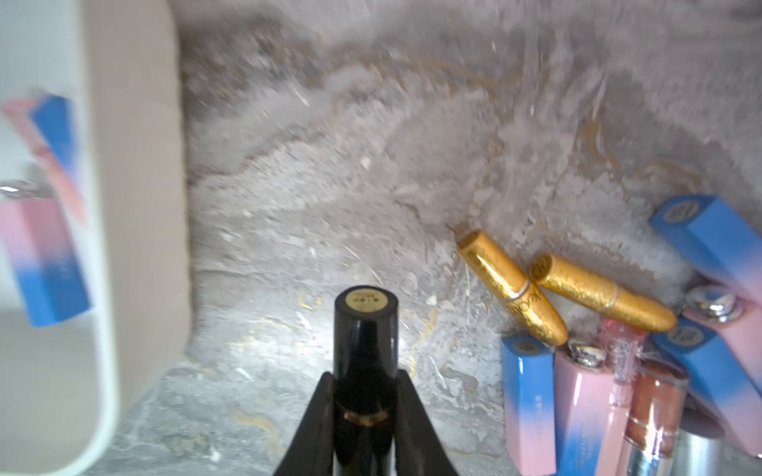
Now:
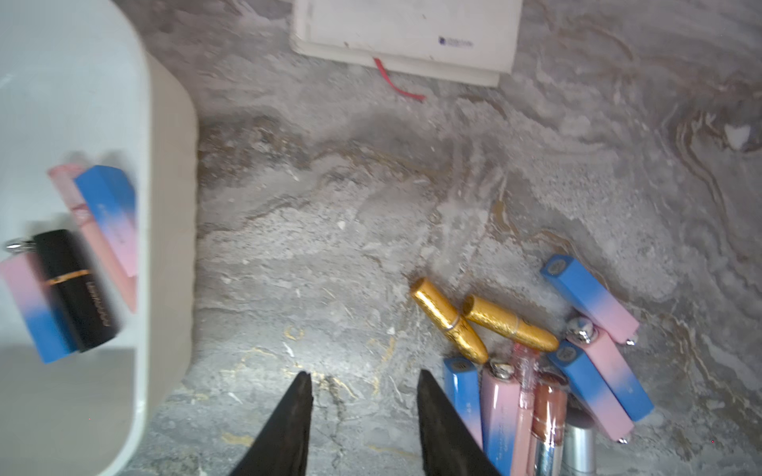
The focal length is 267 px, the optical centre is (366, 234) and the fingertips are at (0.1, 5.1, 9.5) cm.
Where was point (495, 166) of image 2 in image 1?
[589, 67]
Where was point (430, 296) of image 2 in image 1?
[486, 255]
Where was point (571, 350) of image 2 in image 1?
[694, 332]
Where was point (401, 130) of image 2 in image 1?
[448, 21]
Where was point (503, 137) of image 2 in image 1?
[603, 21]
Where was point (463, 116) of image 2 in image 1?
out of view
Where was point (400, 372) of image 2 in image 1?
[443, 352]
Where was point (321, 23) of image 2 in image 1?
out of view
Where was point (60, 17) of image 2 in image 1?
out of view
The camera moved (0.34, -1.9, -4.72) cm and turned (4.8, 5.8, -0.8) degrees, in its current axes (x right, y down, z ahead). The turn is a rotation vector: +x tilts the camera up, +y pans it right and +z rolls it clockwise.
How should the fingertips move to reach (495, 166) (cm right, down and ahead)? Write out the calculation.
Same point in image 1: (589, 67)
Lens distortion: small
With the camera's turn undone = (589, 67) rotated by (-4.8, -5.8, 0.8) degrees = (540, 110)
Parallax in y = 110 - 166 = -56 px
Pixels from centre = 110 - 234 = -124 px
Depth = (focal length × move down - pixels from centre × move ahead) / parallax = (267 × (-1.9) - (-124) × (-4.72)) / (-56) = (-507.3 - 585.28) / (-56) = -1092.58 / (-56) = 19.5 cm
Right of the camera ≈ 9.5 cm
Down from the camera ≈ -4.7 cm
From the fingertips = (right, down, depth) - fingertips = (9.5, -4.7, 19.5) - (0.1, 5.1, 9.5) = (9.4, -9.8, 10.0) cm
Between the fingers? no
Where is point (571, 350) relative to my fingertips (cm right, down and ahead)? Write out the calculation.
Same point in image 1: (694, 332)
Lens distortion: small
With the camera's turn undone = (694, 332) rotated by (-4.8, -5.8, 0.8) degrees = (641, 350)
Parallax in x = 641 - 571 = 70 px
Pixels from centre = 641 - 366 = 275 px
Depth = (focal length × move right - pixels from centre × move ahead) / parallax = (267 × 0.34 - 275 × (-4.72)) / 70 = (90.78 - (-1298)) / 70 = 1388.78 / 70 = 19.8 cm
Right of the camera ≈ 15.4 cm
Down from the camera ≈ 8.1 cm
From the fingertips = (right, down, depth) - fingertips = (15.4, 8.1, 19.8) - (0.1, 5.1, 9.5) = (15.3, 3.0, 10.3) cm
Between the fingers? no
